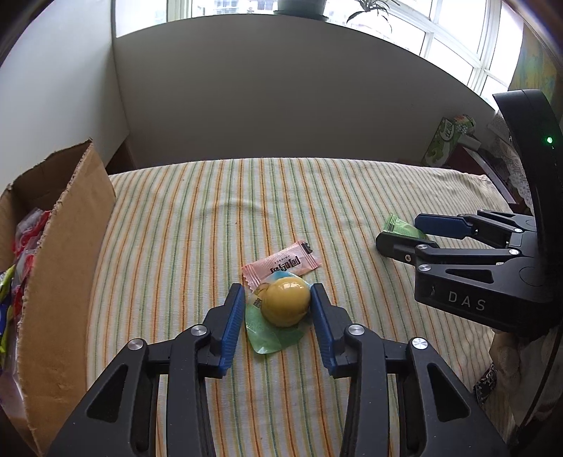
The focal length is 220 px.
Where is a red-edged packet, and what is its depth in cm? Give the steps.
Location: (296, 259)
Edge pixels: (247, 282), (312, 252)
Size in the image = √((312 − 247)² + (282 − 252)²) = 72 px
True size ≈ 4.7 cm
Distance = focal length × true size ÷ size in the image = 220 × 4.7 ÷ 72 = 14.4 cm
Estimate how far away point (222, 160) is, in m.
0.20
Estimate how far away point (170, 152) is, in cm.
57.7
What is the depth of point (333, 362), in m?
0.07
